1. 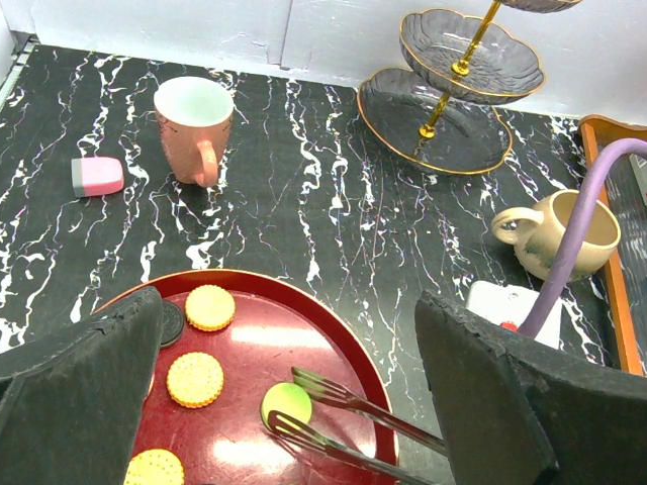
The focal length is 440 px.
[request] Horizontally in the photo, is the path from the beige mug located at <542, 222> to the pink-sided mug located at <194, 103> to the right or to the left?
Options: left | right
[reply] left
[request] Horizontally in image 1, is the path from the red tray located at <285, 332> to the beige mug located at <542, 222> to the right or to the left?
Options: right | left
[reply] right
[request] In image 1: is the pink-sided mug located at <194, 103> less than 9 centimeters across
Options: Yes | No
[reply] Yes
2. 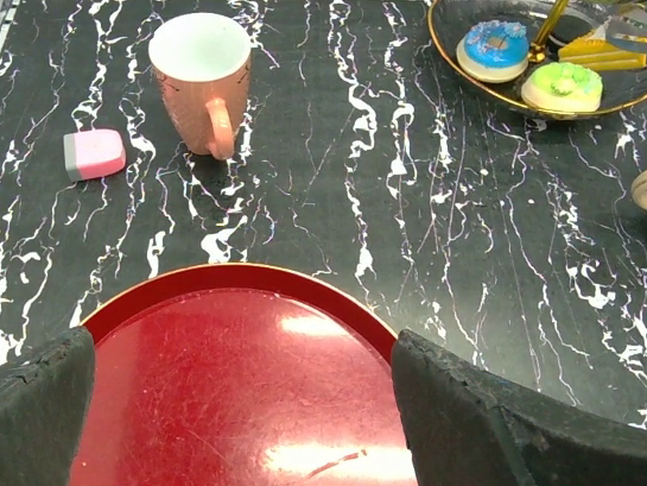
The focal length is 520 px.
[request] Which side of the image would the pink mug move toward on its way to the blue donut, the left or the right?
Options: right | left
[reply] right
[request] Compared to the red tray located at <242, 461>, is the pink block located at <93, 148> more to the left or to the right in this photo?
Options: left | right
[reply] left
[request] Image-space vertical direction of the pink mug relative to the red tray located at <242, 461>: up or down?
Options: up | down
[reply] up
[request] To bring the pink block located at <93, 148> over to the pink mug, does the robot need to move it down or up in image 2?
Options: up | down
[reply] up
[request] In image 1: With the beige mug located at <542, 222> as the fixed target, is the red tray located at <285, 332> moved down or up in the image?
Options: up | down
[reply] up
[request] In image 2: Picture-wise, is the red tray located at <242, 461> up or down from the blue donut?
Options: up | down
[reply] down
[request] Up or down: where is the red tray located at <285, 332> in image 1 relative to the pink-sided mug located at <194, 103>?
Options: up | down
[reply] down
